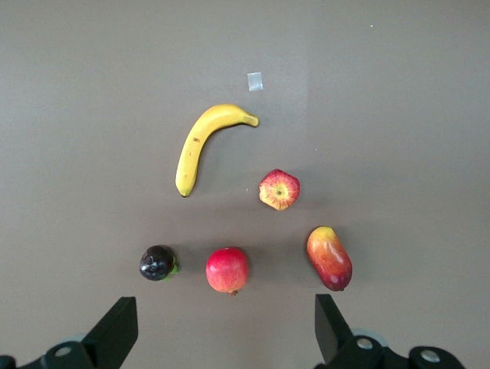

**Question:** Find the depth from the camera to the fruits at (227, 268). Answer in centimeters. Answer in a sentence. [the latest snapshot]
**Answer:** It's roughly 50.9 cm from the lens.

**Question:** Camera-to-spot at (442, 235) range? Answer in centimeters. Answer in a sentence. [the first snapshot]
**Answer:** The depth is 55.5 cm.

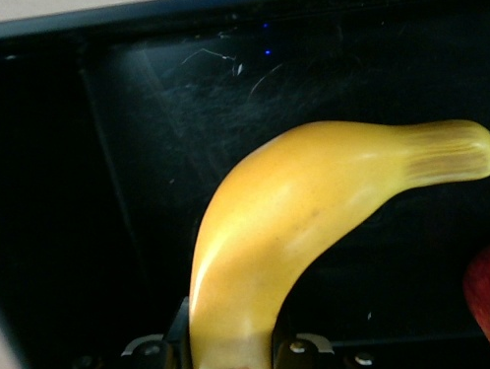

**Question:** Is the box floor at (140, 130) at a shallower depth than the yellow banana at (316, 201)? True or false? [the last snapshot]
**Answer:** false

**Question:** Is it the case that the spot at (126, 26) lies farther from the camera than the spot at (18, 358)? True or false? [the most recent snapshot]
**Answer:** false

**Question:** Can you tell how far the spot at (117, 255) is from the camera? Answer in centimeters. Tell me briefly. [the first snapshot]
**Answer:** 58.6 cm from the camera.

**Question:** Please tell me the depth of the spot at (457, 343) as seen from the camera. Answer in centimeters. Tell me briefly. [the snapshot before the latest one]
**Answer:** Approximately 58.9 cm.

